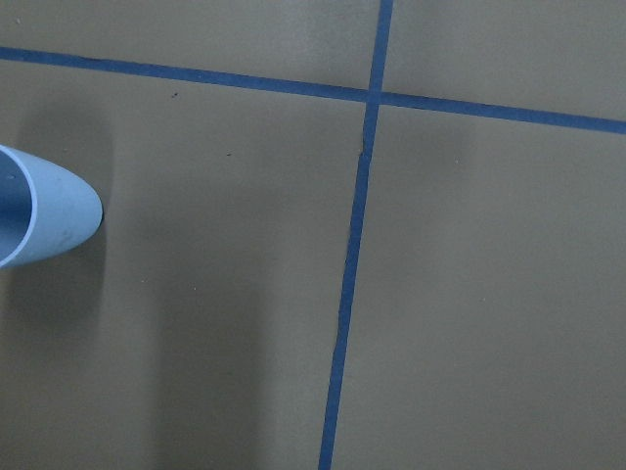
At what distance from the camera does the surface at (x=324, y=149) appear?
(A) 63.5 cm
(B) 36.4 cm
B
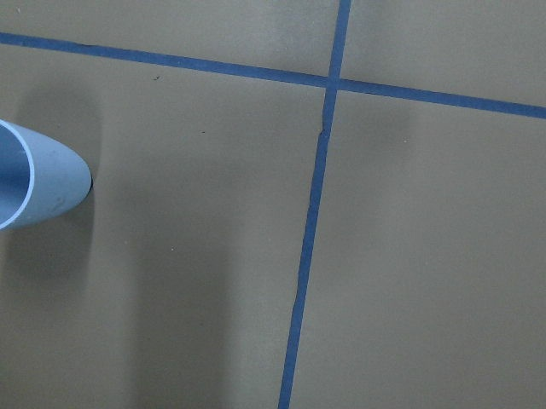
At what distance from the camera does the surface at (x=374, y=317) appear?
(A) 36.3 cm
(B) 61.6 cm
A
